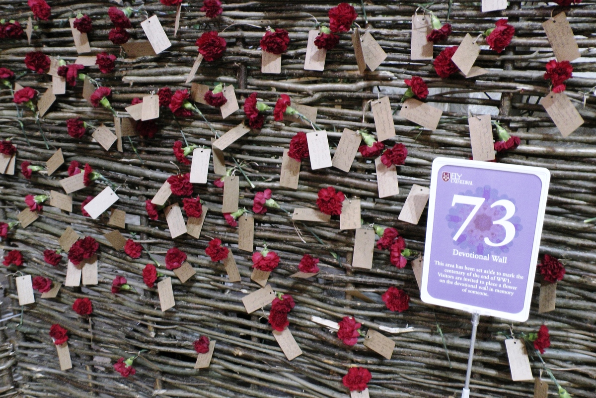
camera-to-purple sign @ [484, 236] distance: 0.92 meters.
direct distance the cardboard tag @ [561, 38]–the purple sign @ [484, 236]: 0.43 meters.
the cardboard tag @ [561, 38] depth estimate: 1.02 meters.
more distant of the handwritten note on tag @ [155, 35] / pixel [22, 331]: Pixel [22, 331].
